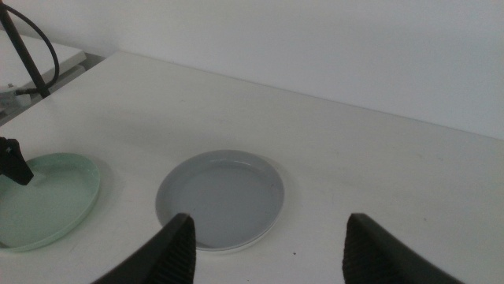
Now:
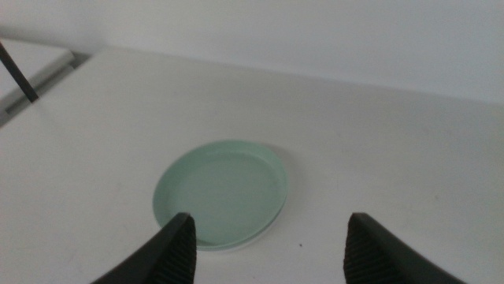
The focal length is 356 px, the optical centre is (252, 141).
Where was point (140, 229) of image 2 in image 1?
[141, 226]
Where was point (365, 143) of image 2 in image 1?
[362, 163]
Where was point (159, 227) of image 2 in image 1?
[160, 226]
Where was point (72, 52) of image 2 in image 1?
[85, 53]
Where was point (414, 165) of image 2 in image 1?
[406, 187]
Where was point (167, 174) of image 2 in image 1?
[171, 177]
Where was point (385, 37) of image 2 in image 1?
[387, 65]
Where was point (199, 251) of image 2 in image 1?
[198, 252]
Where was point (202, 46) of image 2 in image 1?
[213, 58]
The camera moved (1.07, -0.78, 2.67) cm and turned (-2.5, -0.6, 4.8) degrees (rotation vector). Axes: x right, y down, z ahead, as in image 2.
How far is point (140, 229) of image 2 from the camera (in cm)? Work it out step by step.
Match in image 1: (141, 226)
Lens distortion: small
Without the rotation = (141, 226) rotated by (2.5, 0.6, -4.8) degrees = (153, 218)
Parallax in x = 153 − 140 = 13 px
Pixels from centre = 153 − 252 = -99 px
Depth = (focal length × move right − pixels from centre × move ahead) ÷ parallax = (356 × 1.07 − (-99) × 2.67) ÷ 13 = (380.92 − (-264.33)) ÷ 13 = 645.25 ÷ 13 = 49.6 cm
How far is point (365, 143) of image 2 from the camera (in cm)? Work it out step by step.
Match in image 1: (362, 163)
Lens distortion: small
Without the rotation = (362, 163) rotated by (2.5, 0.6, -4.8) degrees = (367, 138)
Parallax in y = 138 − 143 = -5 px, too small to triangulate
Estimated depth ≈ 53.8 cm
